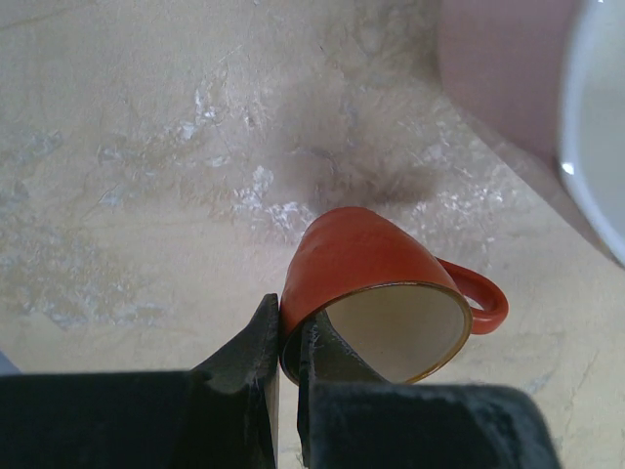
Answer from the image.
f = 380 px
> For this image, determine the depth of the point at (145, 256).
204 mm.
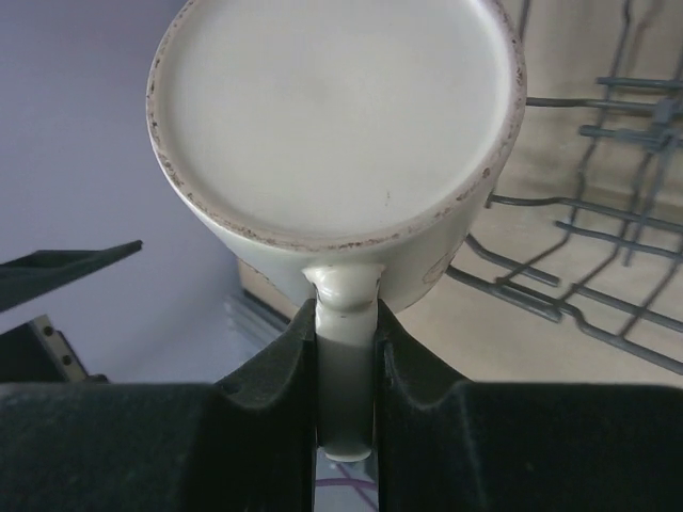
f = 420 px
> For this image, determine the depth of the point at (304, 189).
91 mm.
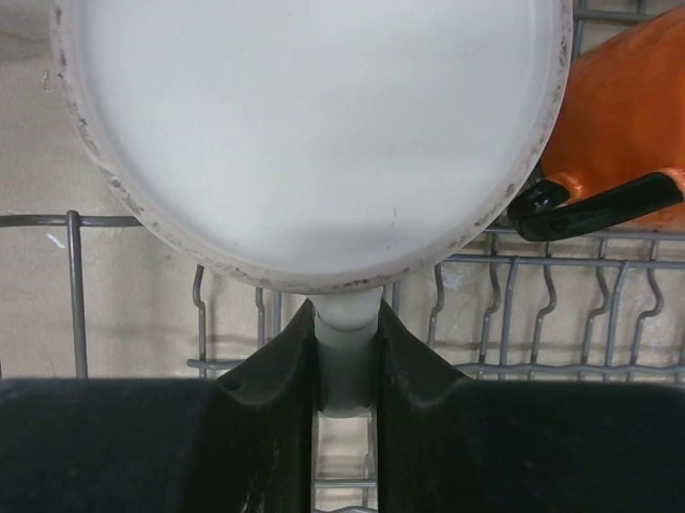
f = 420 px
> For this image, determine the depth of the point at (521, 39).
82 mm.
